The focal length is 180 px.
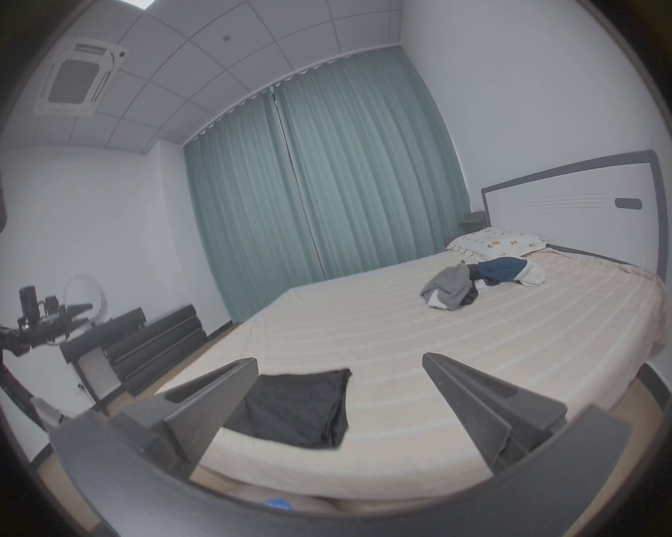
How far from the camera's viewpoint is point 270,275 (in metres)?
2.106

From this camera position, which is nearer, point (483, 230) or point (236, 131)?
point (483, 230)

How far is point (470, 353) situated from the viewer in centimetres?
37.2

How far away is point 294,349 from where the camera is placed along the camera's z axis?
2.165ft

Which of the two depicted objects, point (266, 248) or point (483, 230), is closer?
point (483, 230)

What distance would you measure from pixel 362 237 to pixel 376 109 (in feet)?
4.573

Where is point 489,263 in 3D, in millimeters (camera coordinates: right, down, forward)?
(675, -26, 648)

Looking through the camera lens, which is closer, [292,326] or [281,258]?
[292,326]

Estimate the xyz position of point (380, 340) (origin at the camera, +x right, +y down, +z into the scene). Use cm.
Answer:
(14.8, 23.8, 57.3)

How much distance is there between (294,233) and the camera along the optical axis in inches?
75.98

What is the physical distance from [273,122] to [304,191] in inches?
38.49

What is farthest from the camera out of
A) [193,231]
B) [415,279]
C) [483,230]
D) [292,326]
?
[193,231]

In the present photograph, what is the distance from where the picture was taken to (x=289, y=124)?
5.494ft

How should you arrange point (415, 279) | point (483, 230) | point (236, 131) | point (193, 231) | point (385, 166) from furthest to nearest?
point (193, 231) → point (236, 131) → point (385, 166) → point (483, 230) → point (415, 279)

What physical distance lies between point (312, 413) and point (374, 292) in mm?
769

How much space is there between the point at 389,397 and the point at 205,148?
322.8 cm

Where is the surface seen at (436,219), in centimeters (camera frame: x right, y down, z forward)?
(102.3, -50.2, 165.8)

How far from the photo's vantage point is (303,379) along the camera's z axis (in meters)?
0.469

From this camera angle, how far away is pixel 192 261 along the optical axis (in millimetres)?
2032

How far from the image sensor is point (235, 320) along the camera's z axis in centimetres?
241.5

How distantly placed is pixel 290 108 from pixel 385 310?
2.320m

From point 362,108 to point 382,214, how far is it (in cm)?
117.8

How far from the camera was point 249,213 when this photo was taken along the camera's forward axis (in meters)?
1.992
